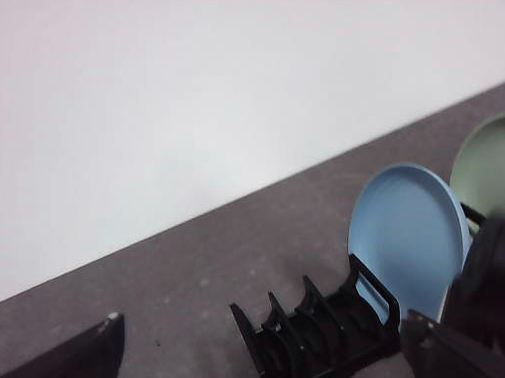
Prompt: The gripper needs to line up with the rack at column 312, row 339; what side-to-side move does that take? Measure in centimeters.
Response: Right: 5.9 cm.

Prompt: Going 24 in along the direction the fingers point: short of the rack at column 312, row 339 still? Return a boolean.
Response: False

